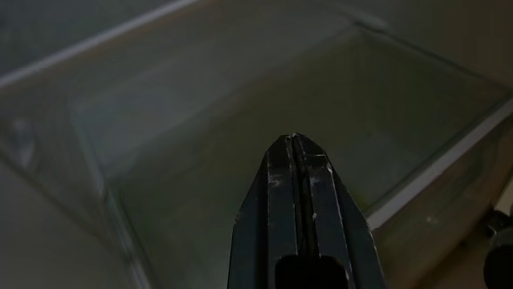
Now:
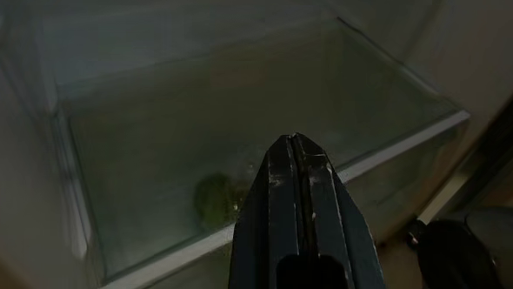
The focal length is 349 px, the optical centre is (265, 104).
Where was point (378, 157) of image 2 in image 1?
[433, 171]
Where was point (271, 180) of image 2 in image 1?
on the gripper
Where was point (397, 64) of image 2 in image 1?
[431, 58]
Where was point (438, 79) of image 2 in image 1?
[480, 65]
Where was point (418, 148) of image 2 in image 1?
[476, 148]
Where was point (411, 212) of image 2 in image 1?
[487, 205]
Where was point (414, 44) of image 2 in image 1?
[444, 34]
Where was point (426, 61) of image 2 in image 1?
[462, 49]
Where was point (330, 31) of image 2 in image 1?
[352, 38]
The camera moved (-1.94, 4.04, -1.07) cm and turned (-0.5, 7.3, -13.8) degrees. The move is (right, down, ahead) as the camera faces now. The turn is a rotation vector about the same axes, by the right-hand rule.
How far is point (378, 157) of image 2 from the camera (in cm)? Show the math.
Same point in image 1: (433, 171)
Lens distortion: small
Without the rotation = (433, 171) rotated by (0.5, -7.3, 13.8) degrees = (362, 196)
Parallax in y = 196 - 157 = 39 px
Pixels from centre = 196 - 104 = 92 px
Depth = (focal length * move down - pixels from centre * move ahead) / parallax = (349 * 4.04 - 92 * (-1.07)) / 39 = (1409.96 - (-98.44)) / 39 = 1508.4 / 39 = 38.7 cm
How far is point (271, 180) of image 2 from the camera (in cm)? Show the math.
Same point in image 1: it moves with the camera, so can't triangulate
Estimated depth: about 8.2 cm
